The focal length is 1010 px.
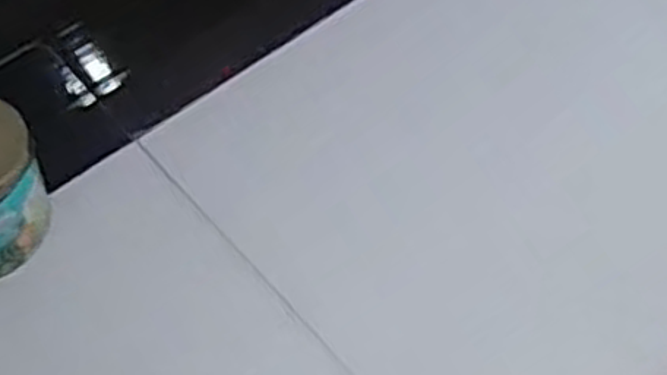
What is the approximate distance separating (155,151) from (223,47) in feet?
0.894

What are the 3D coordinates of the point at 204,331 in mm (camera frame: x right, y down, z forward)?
(-125, 140, 975)

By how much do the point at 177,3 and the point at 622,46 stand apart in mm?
493

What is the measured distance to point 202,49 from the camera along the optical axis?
1207 millimetres

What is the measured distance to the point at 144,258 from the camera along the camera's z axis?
969mm

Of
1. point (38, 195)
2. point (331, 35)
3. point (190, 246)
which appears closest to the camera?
point (38, 195)

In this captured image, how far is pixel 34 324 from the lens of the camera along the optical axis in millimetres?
944

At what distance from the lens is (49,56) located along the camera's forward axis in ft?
3.436

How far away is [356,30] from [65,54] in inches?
12.26

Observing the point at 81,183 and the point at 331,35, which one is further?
the point at 331,35

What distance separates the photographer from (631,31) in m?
1.112

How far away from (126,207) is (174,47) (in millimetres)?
278

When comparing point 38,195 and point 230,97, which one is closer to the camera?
point 38,195

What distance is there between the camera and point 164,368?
963 millimetres

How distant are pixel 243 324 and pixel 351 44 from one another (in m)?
0.320

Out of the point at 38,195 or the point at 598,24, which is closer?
the point at 38,195

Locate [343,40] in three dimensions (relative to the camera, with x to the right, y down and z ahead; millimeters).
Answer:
(10, -157, 1077)

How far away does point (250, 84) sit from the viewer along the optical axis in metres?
1.039

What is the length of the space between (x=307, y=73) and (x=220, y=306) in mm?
263

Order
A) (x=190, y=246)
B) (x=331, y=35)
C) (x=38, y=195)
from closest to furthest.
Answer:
(x=38, y=195) → (x=190, y=246) → (x=331, y=35)

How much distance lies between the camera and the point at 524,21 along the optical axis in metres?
1.104

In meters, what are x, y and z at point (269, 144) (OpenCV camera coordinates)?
(-0.065, -0.044, 1.036)

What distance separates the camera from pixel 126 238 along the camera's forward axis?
967 mm
